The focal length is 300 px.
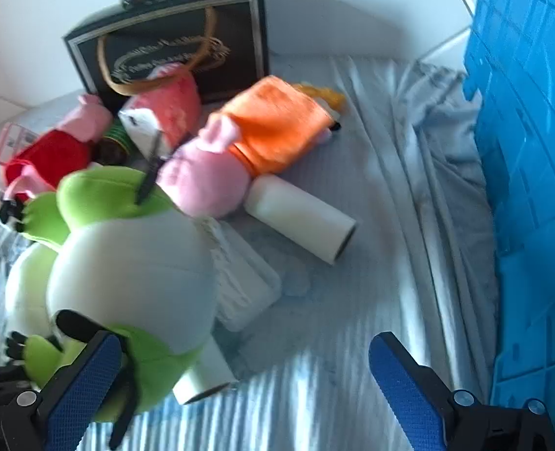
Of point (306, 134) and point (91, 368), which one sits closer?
point (91, 368)

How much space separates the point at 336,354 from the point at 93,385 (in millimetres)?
194

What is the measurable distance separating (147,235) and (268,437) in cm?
17.6

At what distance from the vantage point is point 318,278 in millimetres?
264

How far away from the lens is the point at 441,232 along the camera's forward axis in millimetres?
262

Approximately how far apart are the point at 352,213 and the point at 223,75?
0.265 metres

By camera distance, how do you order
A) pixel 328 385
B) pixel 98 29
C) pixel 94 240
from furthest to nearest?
pixel 98 29 > pixel 328 385 > pixel 94 240

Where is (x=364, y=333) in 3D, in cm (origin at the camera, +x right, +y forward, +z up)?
(7.5, 23.5, -8.9)

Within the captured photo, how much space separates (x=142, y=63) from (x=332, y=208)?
0.321 metres

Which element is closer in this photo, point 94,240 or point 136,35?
point 94,240

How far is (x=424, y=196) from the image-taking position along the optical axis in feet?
0.916

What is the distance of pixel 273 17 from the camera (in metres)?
0.459

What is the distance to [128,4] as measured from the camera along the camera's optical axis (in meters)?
0.277

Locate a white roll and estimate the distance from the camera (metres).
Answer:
(300,215), 0.257 metres

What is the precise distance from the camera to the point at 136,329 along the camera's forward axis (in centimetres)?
11.7

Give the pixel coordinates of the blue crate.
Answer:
(554, 206)

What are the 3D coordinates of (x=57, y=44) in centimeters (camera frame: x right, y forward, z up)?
(-43.7, 41.5, 39.3)

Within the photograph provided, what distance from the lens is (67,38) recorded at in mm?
274

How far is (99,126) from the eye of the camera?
1.078 feet
